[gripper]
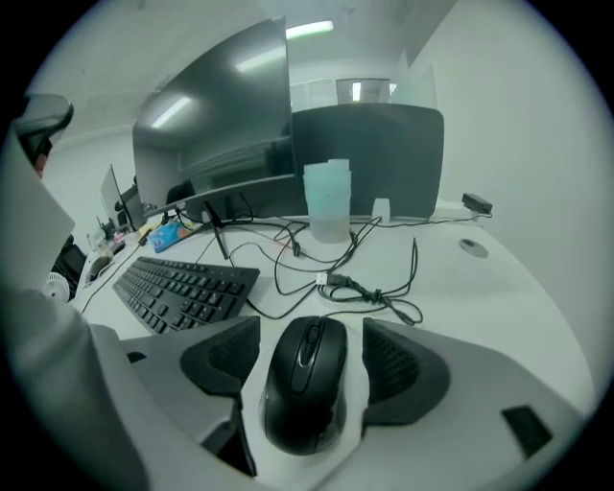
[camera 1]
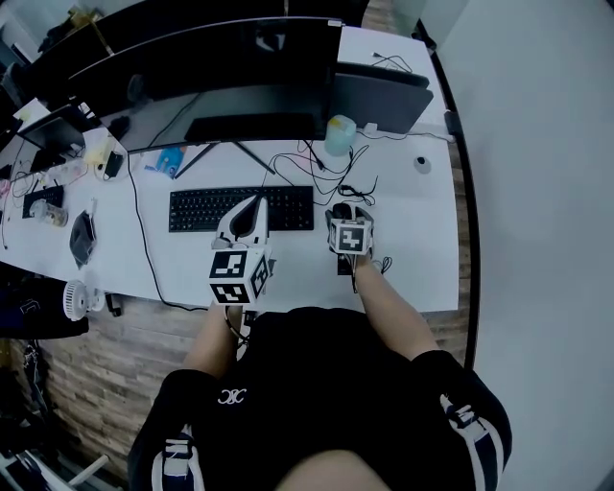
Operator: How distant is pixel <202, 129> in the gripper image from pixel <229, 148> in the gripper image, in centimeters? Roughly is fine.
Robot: 10 centimeters.
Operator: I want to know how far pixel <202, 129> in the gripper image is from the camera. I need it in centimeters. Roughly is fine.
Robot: 27 centimeters.
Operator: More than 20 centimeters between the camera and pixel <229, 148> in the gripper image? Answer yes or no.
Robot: Yes.
